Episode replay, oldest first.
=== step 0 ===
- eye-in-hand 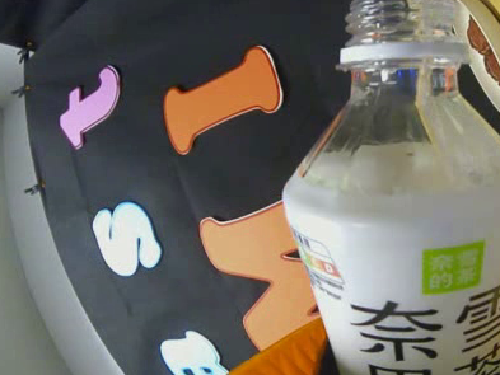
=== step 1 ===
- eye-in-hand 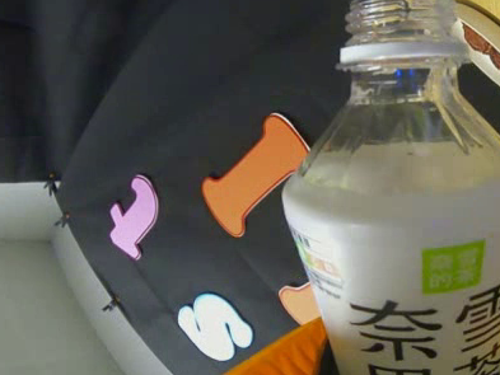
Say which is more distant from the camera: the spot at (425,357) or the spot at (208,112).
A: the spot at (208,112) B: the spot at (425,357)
A

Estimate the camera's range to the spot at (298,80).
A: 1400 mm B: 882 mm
B

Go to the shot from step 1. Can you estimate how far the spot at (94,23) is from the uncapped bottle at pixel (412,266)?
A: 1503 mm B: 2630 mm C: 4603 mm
A

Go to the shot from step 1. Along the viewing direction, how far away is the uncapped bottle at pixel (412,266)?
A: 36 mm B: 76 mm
B

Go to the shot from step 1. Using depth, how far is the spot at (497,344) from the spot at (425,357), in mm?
22 mm

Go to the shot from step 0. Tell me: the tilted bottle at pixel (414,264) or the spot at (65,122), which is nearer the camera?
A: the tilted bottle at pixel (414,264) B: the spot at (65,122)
A

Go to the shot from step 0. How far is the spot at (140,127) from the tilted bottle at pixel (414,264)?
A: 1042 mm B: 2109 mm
A

